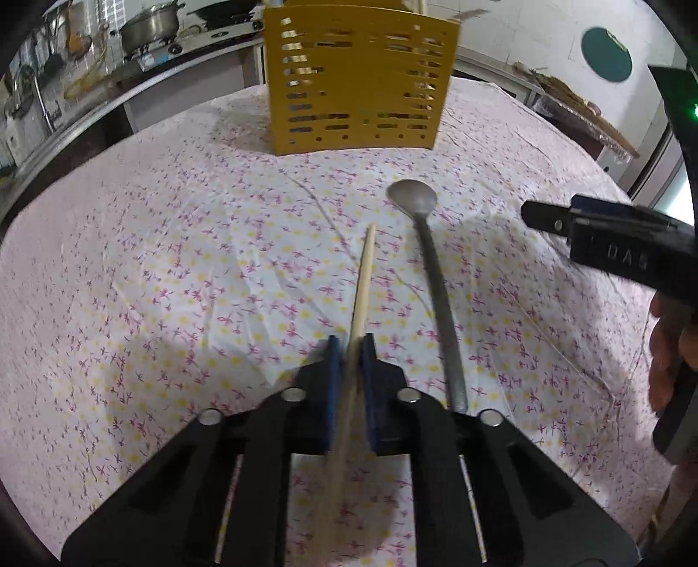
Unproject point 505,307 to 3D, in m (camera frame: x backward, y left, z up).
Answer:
(-0.143, -0.095, -0.018)

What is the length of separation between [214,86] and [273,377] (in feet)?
3.85

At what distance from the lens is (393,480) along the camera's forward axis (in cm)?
9.3

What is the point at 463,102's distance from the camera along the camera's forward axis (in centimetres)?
32.8

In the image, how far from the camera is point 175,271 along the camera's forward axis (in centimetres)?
14.1

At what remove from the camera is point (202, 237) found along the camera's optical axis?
0.15 m

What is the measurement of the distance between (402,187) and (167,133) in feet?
0.94

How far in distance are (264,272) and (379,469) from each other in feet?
0.38

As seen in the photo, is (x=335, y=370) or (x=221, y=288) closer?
(x=335, y=370)

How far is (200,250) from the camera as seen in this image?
15.0 centimetres

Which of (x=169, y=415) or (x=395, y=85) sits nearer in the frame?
(x=169, y=415)

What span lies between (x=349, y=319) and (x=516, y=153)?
29.1cm

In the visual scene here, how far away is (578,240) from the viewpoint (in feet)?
0.31

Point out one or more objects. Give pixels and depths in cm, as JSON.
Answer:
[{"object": "yellow rack", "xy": [357, 82], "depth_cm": 17.0}, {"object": "counter", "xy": [131, 261], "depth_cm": 14.2}]

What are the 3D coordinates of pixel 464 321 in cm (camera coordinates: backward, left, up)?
(-13.7, -6.3, -2.4)

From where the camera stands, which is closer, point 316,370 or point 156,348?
point 316,370

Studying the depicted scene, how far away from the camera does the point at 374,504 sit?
0.09m

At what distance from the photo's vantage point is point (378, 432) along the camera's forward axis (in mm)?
64
